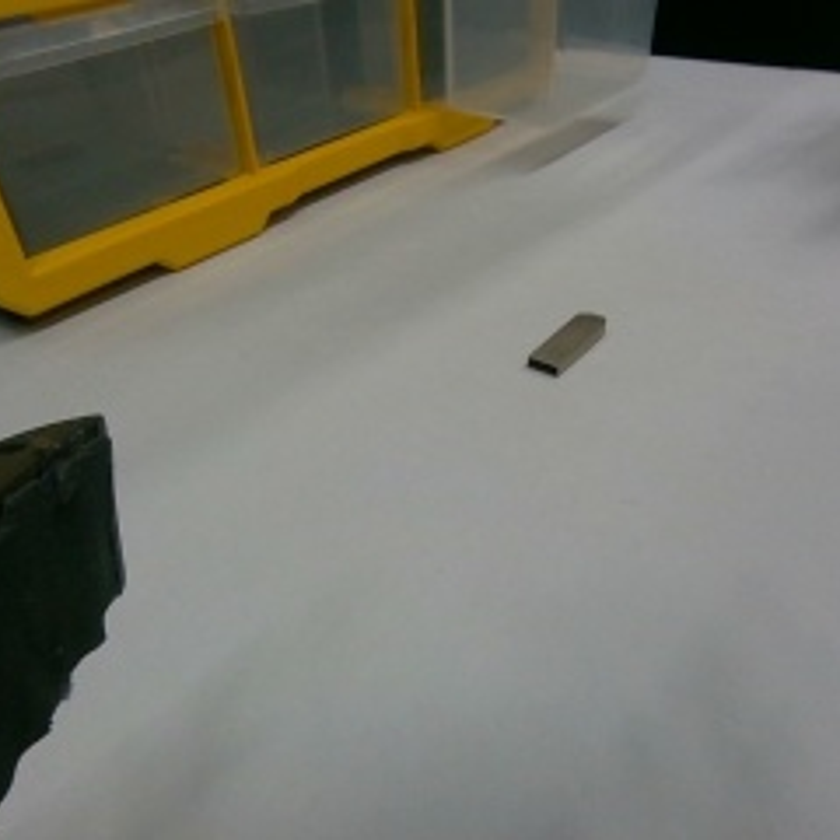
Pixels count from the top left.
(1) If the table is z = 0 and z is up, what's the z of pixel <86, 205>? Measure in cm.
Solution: About 3.7 cm.
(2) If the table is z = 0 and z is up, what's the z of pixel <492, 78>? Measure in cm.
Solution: About 4.5 cm.
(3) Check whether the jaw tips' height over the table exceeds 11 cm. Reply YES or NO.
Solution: NO.
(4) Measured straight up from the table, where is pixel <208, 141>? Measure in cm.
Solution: About 4.5 cm.
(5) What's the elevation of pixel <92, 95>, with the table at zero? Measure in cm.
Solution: About 7.7 cm.
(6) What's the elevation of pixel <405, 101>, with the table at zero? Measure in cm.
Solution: About 3.1 cm.
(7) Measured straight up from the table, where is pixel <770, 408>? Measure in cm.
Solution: About 0.0 cm.
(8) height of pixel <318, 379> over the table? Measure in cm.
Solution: About 0.0 cm.
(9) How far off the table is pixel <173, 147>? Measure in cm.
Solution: About 4.8 cm.
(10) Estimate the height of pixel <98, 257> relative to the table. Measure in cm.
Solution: About 2.0 cm.
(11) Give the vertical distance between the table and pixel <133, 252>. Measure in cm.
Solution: About 1.7 cm.
